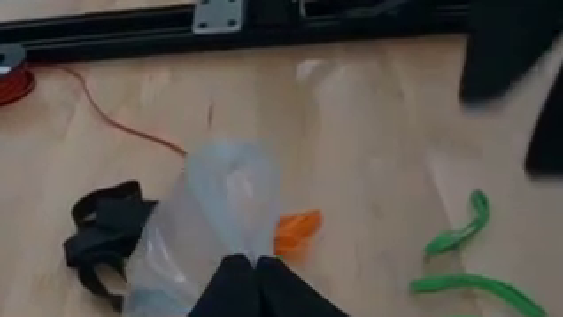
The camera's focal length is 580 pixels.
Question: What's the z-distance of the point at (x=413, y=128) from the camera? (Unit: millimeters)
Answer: Roughly 492 millimeters

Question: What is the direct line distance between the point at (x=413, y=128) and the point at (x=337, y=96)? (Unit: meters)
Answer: Roughly 0.076 meters

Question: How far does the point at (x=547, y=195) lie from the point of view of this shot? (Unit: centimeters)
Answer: Roughly 43.0 centimeters

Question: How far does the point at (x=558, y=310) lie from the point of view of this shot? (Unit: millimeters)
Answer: Roughly 357 millimeters

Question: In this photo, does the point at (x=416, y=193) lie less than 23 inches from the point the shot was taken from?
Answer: Yes

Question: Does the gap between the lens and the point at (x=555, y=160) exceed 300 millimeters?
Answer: No

